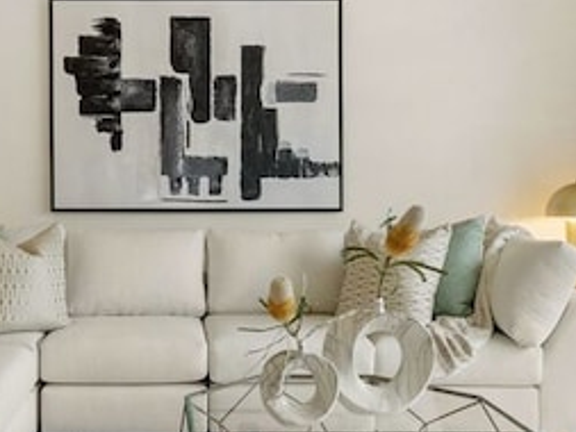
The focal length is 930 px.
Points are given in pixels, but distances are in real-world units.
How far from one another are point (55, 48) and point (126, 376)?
80.8 inches

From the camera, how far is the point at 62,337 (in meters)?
3.79

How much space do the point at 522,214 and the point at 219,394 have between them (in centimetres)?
278

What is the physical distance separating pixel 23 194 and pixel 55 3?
40.4 inches

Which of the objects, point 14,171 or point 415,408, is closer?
point 415,408

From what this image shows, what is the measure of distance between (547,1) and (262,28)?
1.55 meters

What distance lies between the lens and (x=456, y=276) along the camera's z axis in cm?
411

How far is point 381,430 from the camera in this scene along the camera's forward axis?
2.63 m

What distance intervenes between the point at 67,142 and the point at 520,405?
106 inches

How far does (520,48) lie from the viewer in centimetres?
519

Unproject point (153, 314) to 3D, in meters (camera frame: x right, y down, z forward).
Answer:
(-0.64, 0.47, 4.37)

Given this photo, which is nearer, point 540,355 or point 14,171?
point 540,355

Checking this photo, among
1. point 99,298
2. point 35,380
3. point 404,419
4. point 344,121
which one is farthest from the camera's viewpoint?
point 344,121

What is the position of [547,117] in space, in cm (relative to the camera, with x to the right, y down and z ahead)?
(141, -53, 519)

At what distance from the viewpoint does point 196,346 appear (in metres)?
3.81

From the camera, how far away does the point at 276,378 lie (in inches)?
102

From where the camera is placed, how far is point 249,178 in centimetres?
505

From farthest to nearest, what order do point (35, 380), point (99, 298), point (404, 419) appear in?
point (99, 298)
point (35, 380)
point (404, 419)

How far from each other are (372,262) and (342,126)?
3.81ft

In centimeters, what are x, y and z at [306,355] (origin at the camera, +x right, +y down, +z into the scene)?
(5, 40, 261)

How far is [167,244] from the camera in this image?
14.9 feet

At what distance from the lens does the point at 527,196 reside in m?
5.17
